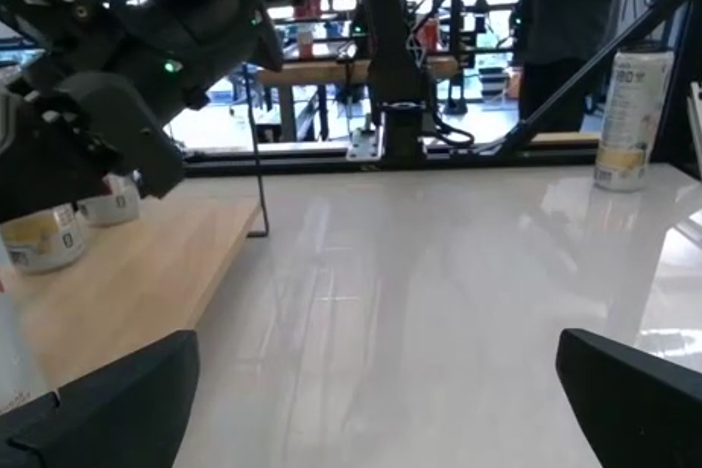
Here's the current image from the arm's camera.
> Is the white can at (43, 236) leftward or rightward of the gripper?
Left.
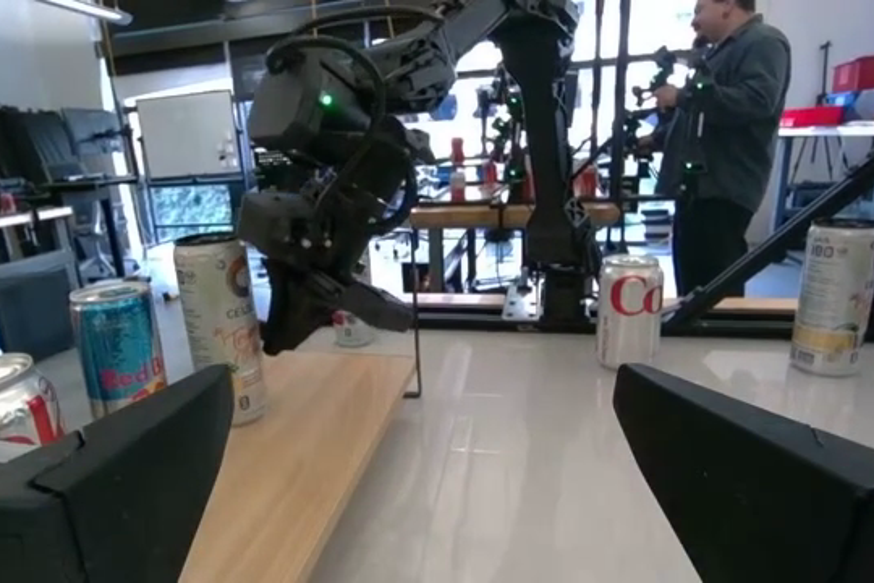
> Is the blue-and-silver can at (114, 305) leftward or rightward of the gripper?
Left.
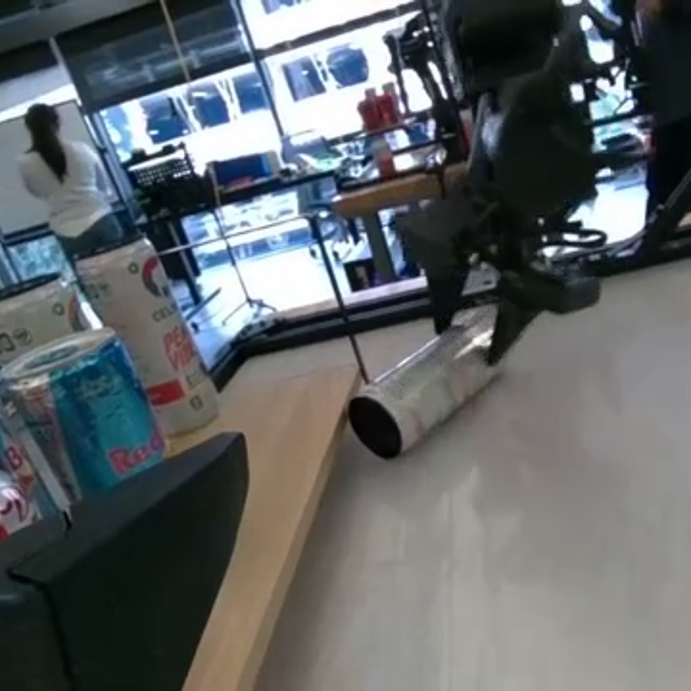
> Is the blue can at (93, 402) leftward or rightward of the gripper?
Left.
